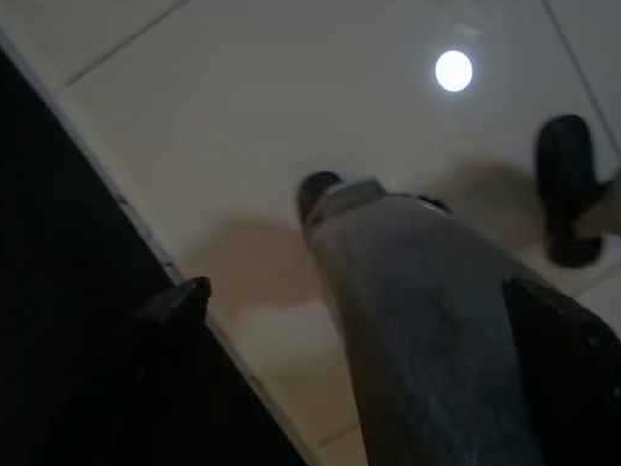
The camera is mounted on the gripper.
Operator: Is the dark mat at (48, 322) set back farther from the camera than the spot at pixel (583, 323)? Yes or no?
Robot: yes
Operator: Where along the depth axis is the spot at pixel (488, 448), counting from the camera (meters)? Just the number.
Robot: 0.088
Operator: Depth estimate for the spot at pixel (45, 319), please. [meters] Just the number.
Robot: 0.407
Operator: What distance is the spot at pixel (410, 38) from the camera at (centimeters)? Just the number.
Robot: 53.3
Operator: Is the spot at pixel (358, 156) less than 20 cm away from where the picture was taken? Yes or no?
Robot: no
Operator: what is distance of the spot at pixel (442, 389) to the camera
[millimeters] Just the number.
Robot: 101
